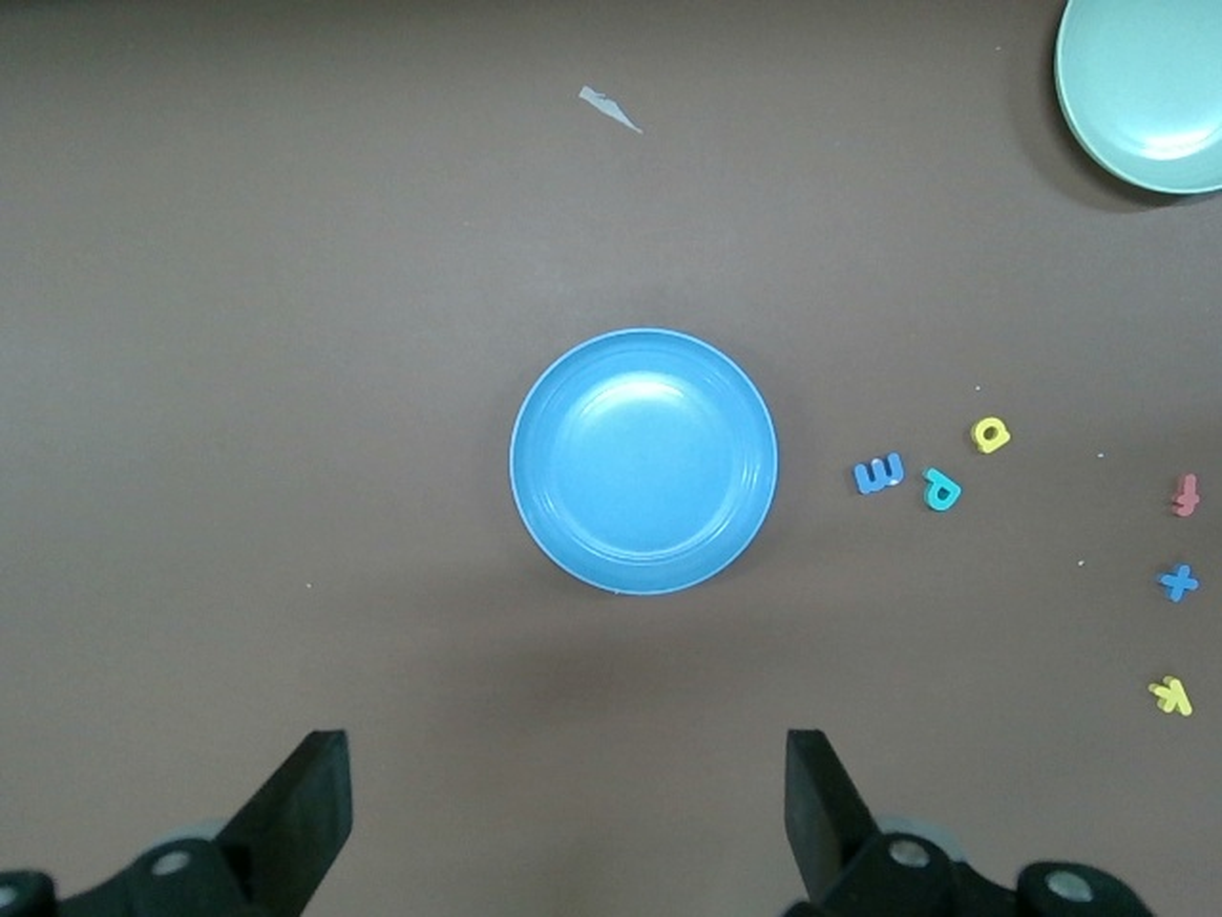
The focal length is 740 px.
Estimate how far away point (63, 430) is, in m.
0.562
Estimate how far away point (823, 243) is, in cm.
56.0
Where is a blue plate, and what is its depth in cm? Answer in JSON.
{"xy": [642, 449], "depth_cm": 56.4}
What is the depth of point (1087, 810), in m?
0.604
